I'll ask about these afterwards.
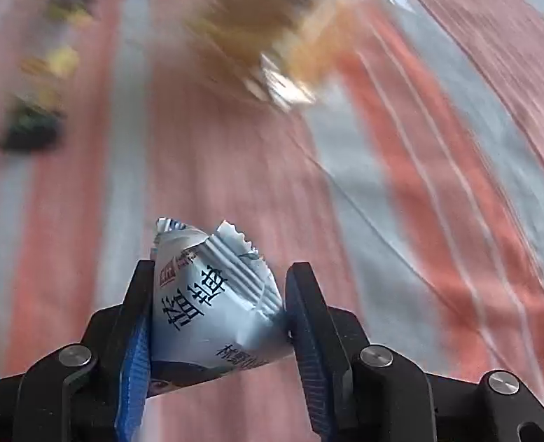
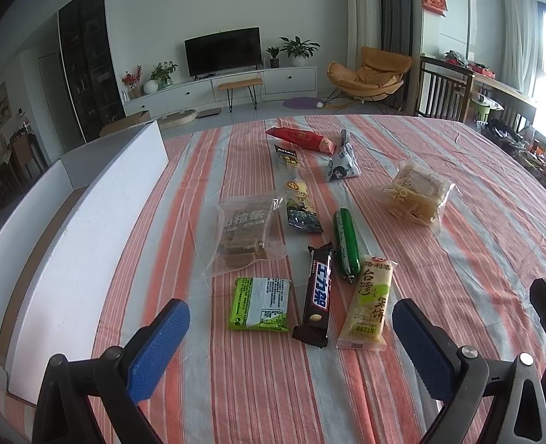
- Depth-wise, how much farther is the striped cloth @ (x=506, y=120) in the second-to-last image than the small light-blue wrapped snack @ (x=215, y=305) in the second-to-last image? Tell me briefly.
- Looks like 9.1 cm.
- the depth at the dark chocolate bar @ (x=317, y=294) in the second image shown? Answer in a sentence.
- The depth is 19.7 cm.
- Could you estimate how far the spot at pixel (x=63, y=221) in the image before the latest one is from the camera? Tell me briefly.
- Somewhere near 20.3 cm.
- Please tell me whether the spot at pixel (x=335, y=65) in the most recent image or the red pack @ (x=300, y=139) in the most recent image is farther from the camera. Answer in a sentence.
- The spot at pixel (x=335, y=65) in the most recent image is farther.
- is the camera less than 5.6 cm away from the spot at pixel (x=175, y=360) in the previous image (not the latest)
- No
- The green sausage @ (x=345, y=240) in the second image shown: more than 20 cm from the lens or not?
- Yes
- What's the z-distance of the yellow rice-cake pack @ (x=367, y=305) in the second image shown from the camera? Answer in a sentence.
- I'd say 18.7 cm.
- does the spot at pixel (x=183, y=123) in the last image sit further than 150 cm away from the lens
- Yes
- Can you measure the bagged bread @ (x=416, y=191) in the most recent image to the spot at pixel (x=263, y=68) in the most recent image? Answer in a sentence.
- It comes to 277.3 cm.
